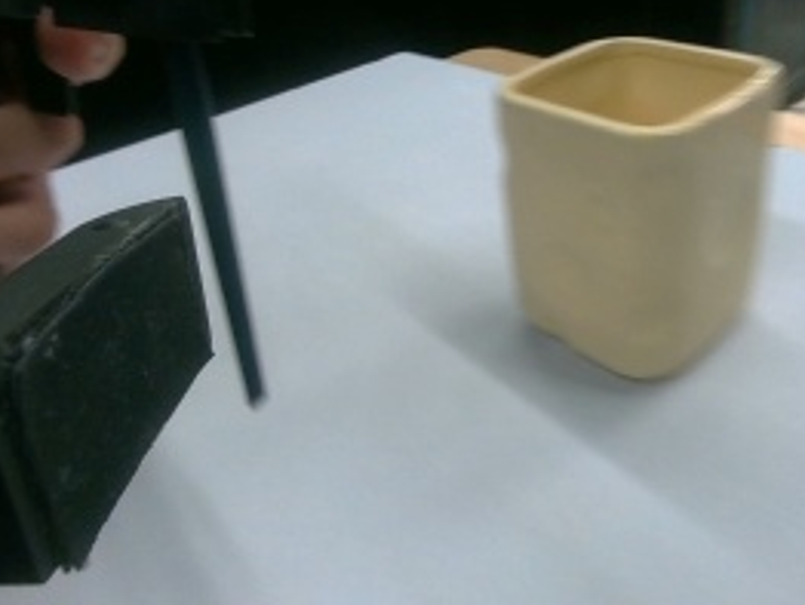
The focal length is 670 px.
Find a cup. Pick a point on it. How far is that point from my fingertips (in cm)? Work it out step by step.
Where the fingertips would meet: pixel (540, 275), depth ≈ 11.2 cm
Cup: pixel (659, 277), depth ≈ 23.3 cm
Ahead = object depth - fingertip depth = 23.3 - 11.2 = 12.1 cm
Right of the fingertips ≈ 5.1 cm
Down from the fingertips ≈ 0.8 cm
Straight-line distance = sqrt(ahead^2 + right^2 + down^2) = sqrt(12.1^2 + 5.1^2 + 0.8^2) = 13.2 cm
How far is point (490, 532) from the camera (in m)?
0.22
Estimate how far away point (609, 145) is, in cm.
21.2
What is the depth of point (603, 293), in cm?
24.5
